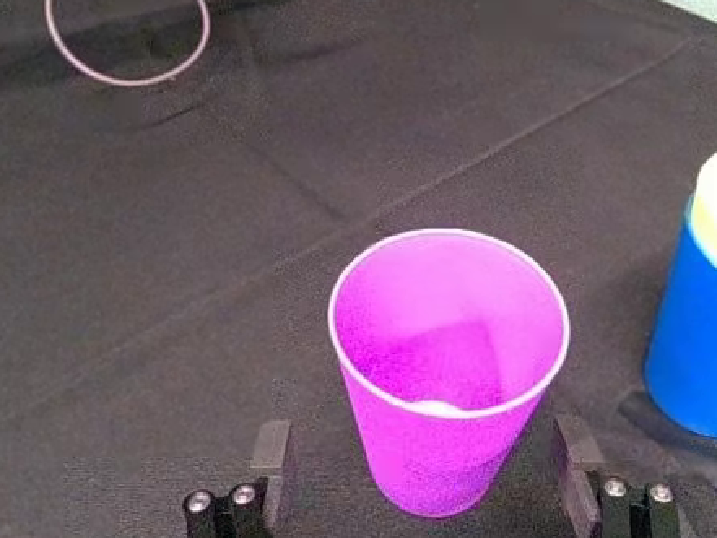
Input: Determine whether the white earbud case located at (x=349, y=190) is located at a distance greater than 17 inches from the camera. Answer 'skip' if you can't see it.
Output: skip
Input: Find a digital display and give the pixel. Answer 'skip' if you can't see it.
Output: skip
